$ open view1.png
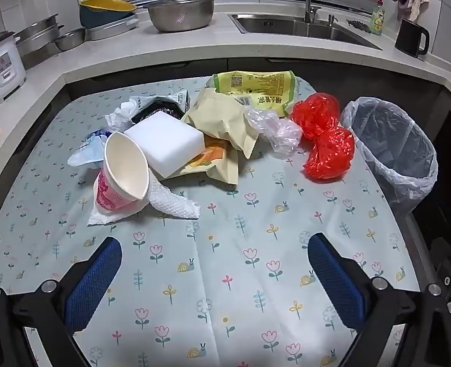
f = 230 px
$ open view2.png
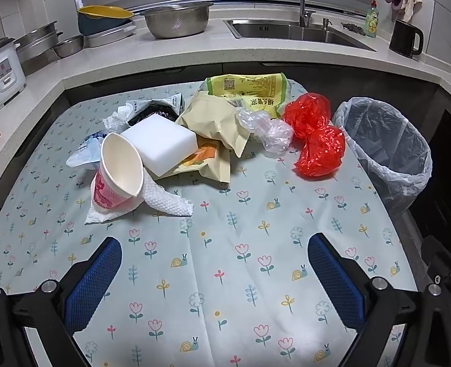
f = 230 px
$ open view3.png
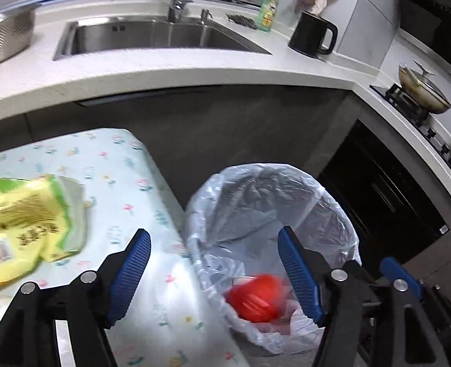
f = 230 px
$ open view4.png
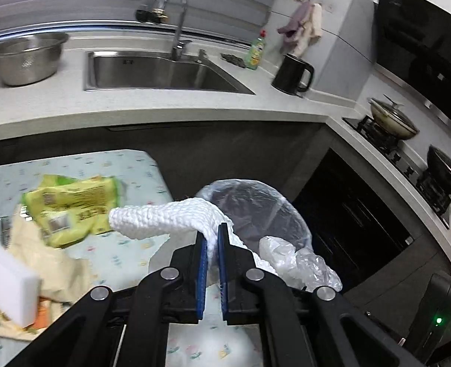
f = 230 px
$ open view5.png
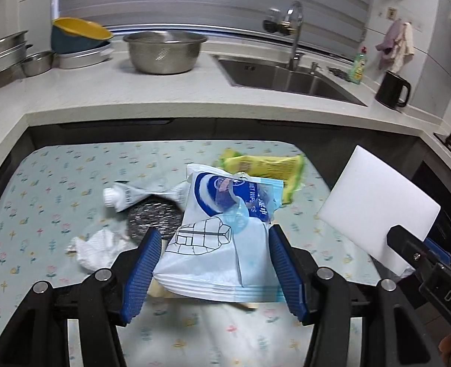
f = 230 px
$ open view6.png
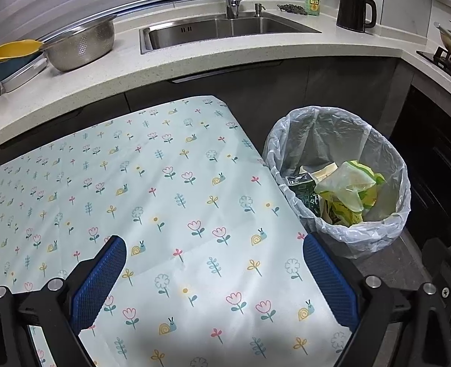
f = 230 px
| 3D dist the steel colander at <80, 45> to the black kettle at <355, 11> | 98.3 centimeters |
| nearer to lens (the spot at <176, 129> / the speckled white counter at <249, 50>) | the spot at <176, 129> |
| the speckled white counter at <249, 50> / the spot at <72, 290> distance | 54.7 centimeters |
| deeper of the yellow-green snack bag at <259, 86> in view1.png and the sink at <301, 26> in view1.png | the sink |
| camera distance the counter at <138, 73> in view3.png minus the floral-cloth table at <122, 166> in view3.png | 5.5 centimeters |
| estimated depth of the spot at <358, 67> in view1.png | 59.4 centimeters |
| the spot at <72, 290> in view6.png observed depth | 6.5 centimeters |
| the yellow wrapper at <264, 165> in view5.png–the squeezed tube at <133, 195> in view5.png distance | 19.8 centimeters |
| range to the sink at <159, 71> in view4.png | 88.4 centimeters |
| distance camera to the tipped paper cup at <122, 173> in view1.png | 23.6 centimeters |
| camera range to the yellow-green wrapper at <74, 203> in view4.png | 27.3 centimeters |
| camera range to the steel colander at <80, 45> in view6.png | 45.3 centimeters |
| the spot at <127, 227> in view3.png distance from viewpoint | 23.1 centimeters |
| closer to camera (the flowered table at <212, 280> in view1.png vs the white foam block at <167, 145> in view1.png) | the flowered table |
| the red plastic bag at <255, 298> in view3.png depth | 27.1 centimeters |
